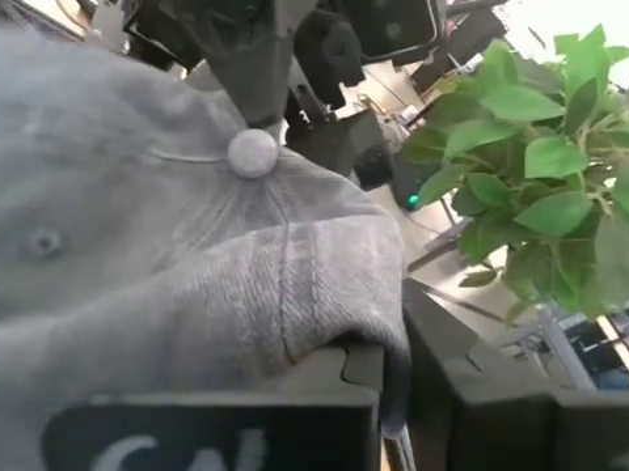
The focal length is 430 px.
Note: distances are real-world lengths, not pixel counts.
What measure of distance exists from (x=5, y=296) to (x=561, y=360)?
307.9 cm

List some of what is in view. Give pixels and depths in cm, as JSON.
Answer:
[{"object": "cloth", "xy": [156, 249], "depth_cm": 14.4}]

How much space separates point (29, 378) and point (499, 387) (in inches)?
4.30

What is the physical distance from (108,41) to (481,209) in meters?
0.481

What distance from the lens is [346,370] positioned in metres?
0.063

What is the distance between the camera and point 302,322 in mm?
82

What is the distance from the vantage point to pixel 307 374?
0.062 metres

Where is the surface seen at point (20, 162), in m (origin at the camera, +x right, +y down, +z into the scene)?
(-0.101, -0.025, 0.151)

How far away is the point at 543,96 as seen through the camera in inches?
8.82

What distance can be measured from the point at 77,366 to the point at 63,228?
0.062 meters

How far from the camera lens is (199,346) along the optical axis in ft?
0.304

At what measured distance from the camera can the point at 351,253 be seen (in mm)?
95

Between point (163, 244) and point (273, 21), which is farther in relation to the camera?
point (273, 21)

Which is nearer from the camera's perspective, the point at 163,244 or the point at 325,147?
the point at 163,244

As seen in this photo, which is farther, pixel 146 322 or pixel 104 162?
pixel 104 162

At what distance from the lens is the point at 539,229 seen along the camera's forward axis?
211 mm

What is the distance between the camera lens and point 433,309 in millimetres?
86

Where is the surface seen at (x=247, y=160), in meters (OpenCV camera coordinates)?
(-0.022, -0.025, 0.143)
